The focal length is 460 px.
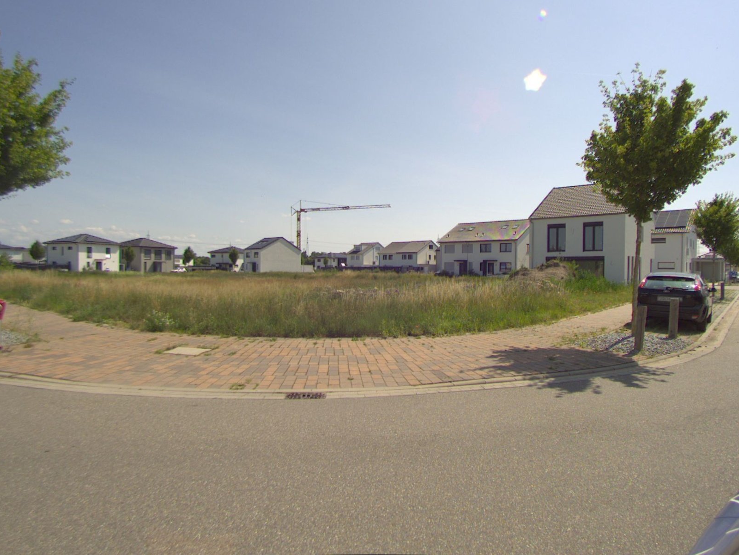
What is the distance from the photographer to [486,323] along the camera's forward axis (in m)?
11.2

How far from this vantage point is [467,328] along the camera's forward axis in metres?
11.1

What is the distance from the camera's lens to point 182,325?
35.3 feet

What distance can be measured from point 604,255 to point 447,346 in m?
34.2

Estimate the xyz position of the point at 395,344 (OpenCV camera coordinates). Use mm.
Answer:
(513, 1275, 9147)

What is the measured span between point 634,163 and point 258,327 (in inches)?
343

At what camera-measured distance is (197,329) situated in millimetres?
10399

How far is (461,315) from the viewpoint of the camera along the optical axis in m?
11.4

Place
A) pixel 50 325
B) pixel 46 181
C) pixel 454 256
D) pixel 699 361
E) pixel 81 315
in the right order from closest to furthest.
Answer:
pixel 699 361, pixel 46 181, pixel 50 325, pixel 81 315, pixel 454 256

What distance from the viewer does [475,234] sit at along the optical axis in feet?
244

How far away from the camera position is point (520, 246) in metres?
69.0

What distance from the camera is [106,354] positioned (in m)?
8.26

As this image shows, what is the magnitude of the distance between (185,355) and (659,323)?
12.0m

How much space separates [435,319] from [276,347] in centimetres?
383

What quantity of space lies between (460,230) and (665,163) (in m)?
70.3

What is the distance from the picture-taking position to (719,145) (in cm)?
931

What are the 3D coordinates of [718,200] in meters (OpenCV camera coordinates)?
(19.15, -4.04, 24.78)

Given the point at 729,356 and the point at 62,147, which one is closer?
the point at 729,356

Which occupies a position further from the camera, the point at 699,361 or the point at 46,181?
the point at 46,181

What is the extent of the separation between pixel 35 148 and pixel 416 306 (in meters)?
9.42

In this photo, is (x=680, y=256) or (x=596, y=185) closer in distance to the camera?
(x=596, y=185)

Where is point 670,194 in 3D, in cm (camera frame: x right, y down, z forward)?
(625, -165, 940)

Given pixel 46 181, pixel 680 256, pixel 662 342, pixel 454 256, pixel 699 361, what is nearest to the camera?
pixel 699 361
